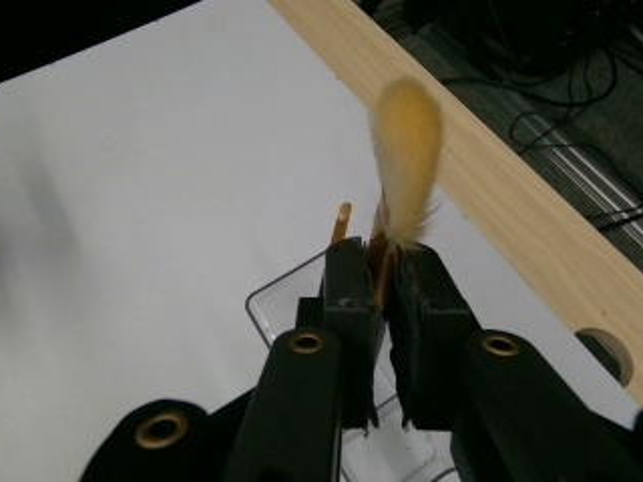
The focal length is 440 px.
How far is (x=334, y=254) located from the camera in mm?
107

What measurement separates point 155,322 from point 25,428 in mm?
113

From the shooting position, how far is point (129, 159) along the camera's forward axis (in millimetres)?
427

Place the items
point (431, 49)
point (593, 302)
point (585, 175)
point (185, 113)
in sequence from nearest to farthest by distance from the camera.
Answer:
1. point (593, 302)
2. point (185, 113)
3. point (585, 175)
4. point (431, 49)

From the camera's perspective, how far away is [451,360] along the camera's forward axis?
0.251ft

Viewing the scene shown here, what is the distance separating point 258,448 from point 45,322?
374 mm

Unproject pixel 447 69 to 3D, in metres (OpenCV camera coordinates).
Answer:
(0.416, -0.568, 1.428)

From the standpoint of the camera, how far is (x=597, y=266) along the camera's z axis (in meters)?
0.368

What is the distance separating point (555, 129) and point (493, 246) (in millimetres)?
1154

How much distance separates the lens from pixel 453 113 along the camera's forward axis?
0.454 meters

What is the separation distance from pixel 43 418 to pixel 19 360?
54 millimetres

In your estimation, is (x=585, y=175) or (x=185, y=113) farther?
(x=585, y=175)

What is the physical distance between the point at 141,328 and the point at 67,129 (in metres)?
0.241

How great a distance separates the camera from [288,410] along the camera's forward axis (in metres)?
0.058

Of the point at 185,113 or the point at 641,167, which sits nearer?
the point at 185,113

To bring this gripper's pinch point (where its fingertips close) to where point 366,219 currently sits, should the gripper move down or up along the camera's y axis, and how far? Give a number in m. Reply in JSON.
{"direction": "up", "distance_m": 0.025}

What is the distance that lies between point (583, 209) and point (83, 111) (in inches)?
47.01

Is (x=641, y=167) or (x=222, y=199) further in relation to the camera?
(x=641, y=167)

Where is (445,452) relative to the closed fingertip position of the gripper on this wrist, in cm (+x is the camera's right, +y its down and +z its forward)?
(7.1, 13.5, 17.6)

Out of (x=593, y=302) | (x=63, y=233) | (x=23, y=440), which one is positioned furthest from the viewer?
(x=63, y=233)

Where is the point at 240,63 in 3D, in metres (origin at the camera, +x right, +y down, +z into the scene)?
(-0.088, -0.193, 0.476)

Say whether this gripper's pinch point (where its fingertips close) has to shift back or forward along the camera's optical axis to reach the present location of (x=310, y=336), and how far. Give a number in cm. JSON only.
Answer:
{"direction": "back", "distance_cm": 3.7}

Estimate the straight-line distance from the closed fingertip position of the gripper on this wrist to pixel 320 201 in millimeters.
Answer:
278

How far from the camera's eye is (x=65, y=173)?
42.5 cm

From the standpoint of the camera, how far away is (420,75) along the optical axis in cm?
48.1

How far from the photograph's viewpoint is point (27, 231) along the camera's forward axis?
0.397 m

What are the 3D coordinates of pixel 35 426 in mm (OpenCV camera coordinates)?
(-206, 134, 318)
